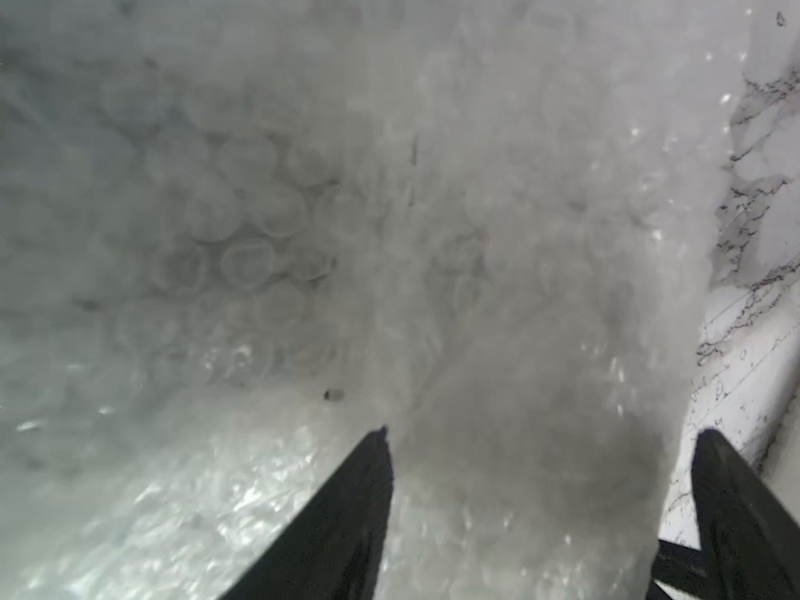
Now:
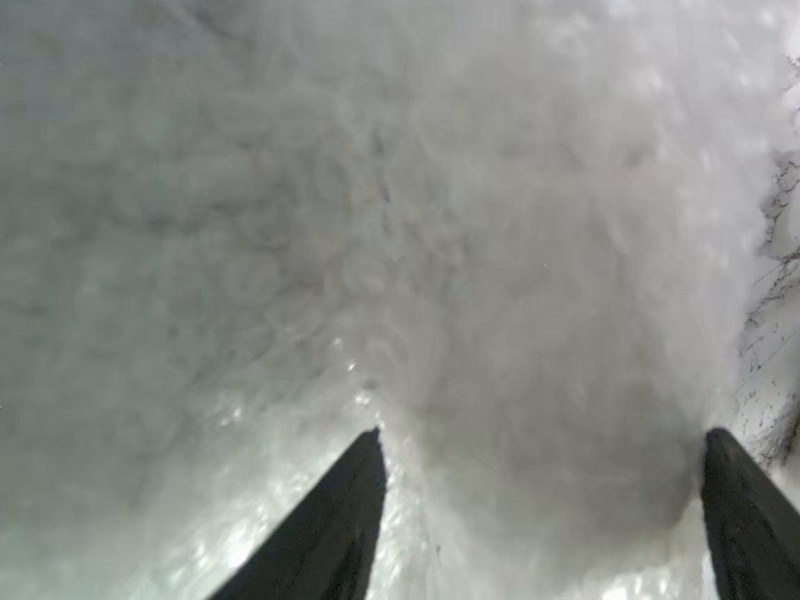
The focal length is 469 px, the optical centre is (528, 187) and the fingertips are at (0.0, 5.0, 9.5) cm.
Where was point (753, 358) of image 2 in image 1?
[719, 386]
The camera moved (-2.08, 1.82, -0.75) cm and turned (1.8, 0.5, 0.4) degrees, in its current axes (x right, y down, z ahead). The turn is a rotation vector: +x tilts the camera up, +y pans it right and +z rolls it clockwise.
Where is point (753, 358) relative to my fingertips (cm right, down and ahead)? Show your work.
Same point in image 1: (719, 386)
Lens distortion: small
With the camera's turn undone = (719, 386) rotated by (-1.8, -0.5, -0.4) degrees = (718, 402)
Parallax in y = 402 - 358 = 44 px
Pixels from centre = 402 - 187 = 215 px
Depth = (focal length * move down - pixels from centre * move ahead) / parallax = (469 * 1.82 - 215 * (-0.75)) / 44 = (853.58 - (-161.25)) / 44 = 1014.83 / 44 = 23.1 cm
Right of the camera ≈ 11.1 cm
Down from the camera ≈ 7.9 cm
Offset = (right, down, depth) - fingertips = (11.1, 7.9, 23.1) - (0.0, 5.0, 9.5) = (11.1, 2.9, 13.6) cm
Between the fingers? no
